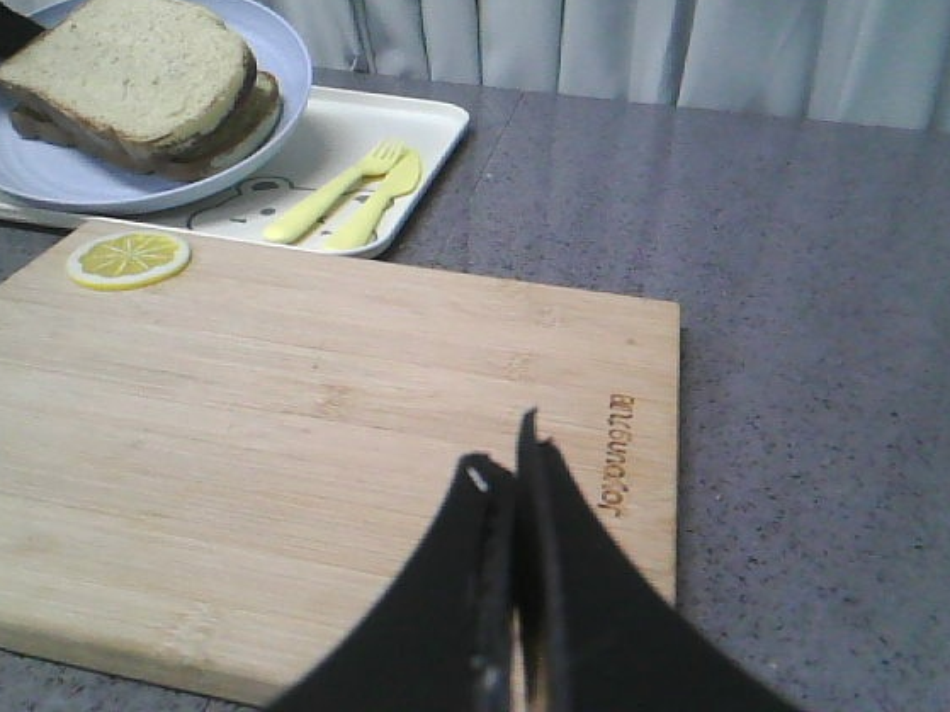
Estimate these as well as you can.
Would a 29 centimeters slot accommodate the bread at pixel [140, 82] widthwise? yes
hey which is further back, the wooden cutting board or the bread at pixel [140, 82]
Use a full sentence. Looking at the wooden cutting board and the bread at pixel [140, 82], the one further back is the bread.
